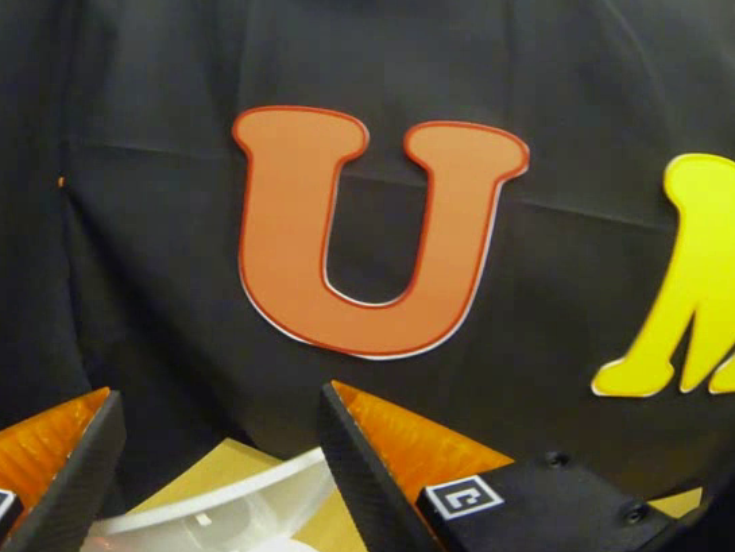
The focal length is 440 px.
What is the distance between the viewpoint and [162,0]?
398 mm

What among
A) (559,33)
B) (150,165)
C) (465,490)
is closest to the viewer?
(465,490)

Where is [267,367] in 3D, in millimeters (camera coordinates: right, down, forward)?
(-115, 129, 508)

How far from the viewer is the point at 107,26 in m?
0.399

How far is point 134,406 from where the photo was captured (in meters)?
0.578

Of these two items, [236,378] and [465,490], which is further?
[236,378]

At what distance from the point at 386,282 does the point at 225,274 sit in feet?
0.617

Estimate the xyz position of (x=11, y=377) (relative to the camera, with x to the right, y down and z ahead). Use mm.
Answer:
(-503, 202, 467)

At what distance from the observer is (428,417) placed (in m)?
0.486

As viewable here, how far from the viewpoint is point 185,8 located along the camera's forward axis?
40.7cm

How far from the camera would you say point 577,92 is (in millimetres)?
376

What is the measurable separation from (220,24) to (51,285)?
0.475m

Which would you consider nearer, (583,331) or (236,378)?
(583,331)

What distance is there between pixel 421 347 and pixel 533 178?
22.6 centimetres

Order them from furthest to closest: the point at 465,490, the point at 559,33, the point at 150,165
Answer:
the point at 150,165, the point at 559,33, the point at 465,490

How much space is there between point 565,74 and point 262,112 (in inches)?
13.45

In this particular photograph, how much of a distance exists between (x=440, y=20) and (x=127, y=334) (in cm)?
61.8

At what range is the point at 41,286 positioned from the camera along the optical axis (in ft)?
1.574

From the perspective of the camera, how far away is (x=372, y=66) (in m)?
0.409

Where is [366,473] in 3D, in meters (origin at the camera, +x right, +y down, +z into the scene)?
(0.004, 0.059, 0.104)

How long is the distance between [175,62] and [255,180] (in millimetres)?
202

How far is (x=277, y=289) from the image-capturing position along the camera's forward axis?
477 millimetres

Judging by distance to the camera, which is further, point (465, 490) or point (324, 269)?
point (324, 269)
